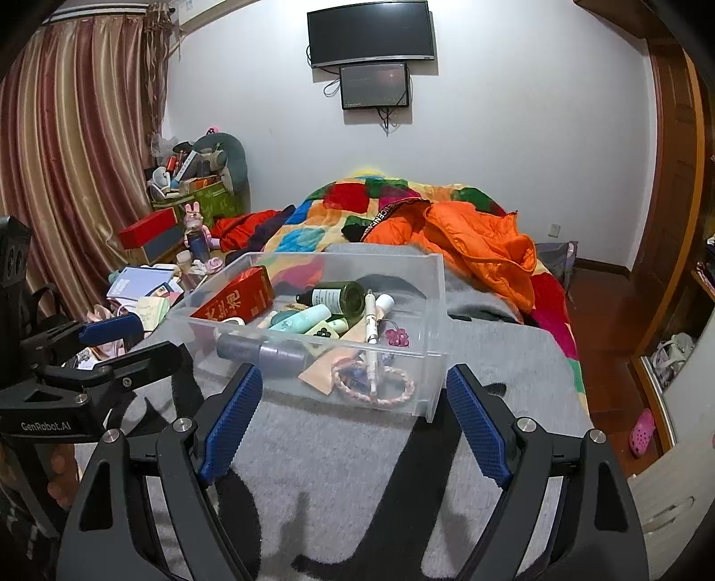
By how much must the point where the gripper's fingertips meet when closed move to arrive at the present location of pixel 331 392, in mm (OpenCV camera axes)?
(-18, 39, 80)

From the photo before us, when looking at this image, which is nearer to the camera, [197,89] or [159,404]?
[159,404]

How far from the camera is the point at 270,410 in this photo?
0.719 ft

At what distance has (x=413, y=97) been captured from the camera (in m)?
1.296

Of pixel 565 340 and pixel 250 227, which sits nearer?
pixel 565 340

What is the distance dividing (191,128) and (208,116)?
0.199 m

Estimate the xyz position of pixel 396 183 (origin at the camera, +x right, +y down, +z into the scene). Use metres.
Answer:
(0.155, -0.403, 0.914)

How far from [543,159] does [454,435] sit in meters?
1.865

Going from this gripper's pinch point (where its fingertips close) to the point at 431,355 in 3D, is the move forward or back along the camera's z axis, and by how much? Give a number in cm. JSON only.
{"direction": "forward", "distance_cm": 3.0}

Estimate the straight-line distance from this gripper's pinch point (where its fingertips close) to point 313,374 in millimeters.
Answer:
83

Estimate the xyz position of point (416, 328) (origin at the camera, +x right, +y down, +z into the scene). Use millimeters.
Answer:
(72, 35, 304)

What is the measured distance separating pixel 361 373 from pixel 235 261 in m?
0.241

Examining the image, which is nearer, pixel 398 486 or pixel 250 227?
pixel 398 486

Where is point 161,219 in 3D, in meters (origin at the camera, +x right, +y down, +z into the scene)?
(-0.910, -0.370, 1.051)

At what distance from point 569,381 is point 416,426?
18.3 centimetres

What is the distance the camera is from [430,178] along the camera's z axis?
158.9cm

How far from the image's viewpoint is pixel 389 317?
324 mm

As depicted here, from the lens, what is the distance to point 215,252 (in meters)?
1.216

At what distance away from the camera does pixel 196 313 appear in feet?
0.877

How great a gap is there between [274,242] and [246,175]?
1.248 m

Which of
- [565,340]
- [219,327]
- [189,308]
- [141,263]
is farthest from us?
[141,263]

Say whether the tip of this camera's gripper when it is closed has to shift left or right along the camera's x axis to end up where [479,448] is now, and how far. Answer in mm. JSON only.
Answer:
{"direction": "right", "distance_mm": 41}

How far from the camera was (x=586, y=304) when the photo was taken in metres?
1.255

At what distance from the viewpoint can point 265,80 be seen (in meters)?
1.361

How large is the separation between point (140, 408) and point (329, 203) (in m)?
0.788

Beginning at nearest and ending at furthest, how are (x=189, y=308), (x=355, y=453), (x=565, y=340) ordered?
(x=355, y=453), (x=189, y=308), (x=565, y=340)

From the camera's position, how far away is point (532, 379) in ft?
0.707
